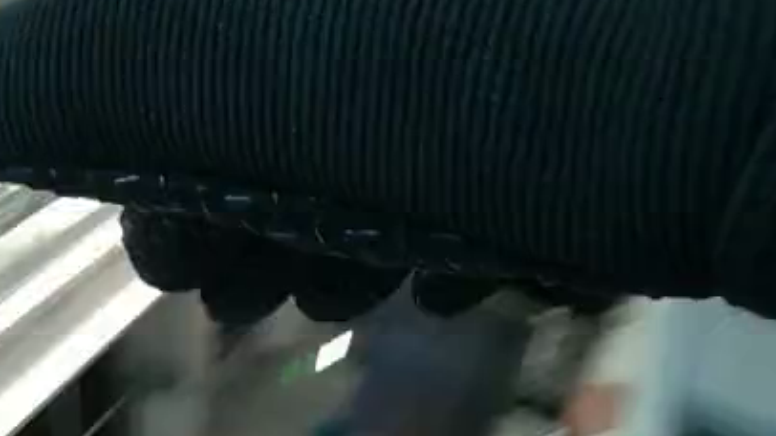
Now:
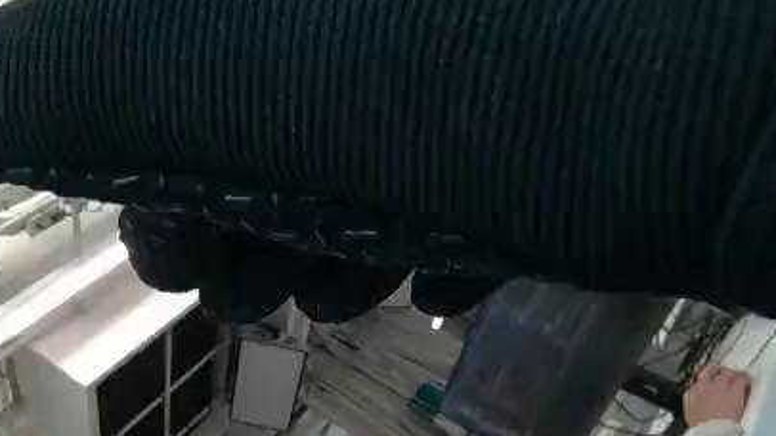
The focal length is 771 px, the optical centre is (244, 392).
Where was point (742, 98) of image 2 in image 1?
on the gripper
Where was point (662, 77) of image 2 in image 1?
on the gripper
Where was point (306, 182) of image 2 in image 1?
on the gripper
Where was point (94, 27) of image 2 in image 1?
on the gripper
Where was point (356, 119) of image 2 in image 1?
on the gripper
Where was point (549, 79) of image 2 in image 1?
on the gripper
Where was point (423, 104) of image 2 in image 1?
on the gripper
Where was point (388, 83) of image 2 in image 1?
on the gripper
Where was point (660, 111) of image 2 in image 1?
on the gripper
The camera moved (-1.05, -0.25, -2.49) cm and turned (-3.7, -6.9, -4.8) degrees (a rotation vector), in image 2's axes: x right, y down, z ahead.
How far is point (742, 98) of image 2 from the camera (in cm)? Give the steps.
In image 1: it moves with the camera, so can't triangulate
Depth ≈ 5.5 cm
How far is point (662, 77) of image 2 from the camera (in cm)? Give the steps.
In image 1: it moves with the camera, so can't triangulate
Depth ≈ 5.7 cm
